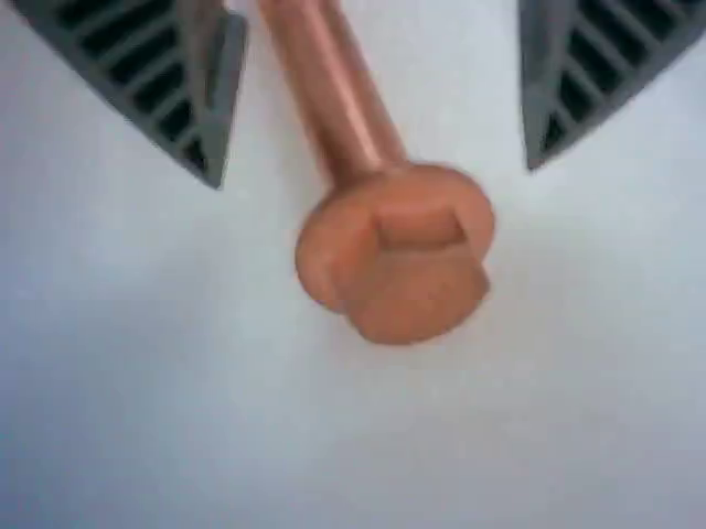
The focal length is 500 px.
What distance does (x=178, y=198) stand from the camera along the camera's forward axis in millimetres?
132

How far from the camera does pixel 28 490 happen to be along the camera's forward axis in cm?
16.5

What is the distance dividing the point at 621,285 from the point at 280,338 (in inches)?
4.17

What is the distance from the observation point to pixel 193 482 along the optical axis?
0.559 feet

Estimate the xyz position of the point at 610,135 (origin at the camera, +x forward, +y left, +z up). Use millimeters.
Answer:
(135, -69, 35)

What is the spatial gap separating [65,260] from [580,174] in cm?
14.3

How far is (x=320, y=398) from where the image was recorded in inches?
6.36

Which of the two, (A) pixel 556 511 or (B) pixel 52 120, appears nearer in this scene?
(B) pixel 52 120

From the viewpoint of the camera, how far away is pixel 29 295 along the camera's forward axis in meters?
0.139

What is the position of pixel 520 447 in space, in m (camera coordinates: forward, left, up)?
(0.178, -0.060, -0.065)

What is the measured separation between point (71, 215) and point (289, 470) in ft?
0.350

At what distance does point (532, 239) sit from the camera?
14.5 cm

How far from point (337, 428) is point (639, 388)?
0.340 ft

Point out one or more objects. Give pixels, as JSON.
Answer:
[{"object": "copper-coloured metal bolt", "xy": [392, 248]}]

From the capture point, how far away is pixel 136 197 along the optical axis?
0.429 feet

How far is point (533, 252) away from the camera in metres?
0.147

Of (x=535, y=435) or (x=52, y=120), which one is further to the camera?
(x=535, y=435)
